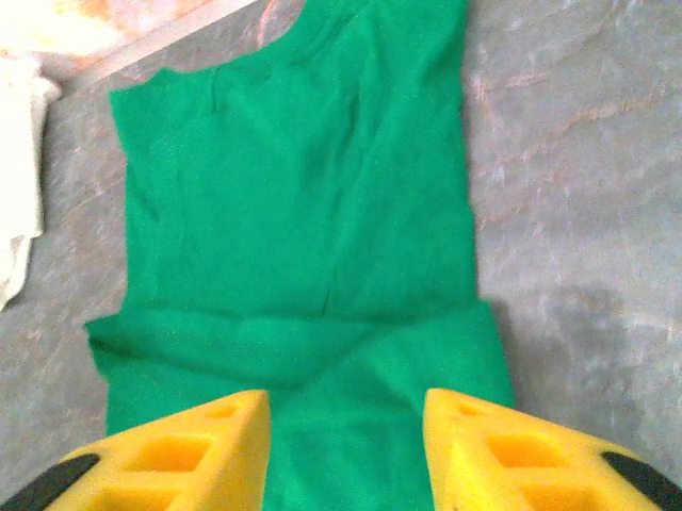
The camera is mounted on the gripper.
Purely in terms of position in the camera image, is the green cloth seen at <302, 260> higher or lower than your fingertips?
higher
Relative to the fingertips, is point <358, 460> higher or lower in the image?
lower
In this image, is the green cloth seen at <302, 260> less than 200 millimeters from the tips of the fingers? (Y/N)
Y
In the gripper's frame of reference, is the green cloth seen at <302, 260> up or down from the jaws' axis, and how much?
29 millimeters down
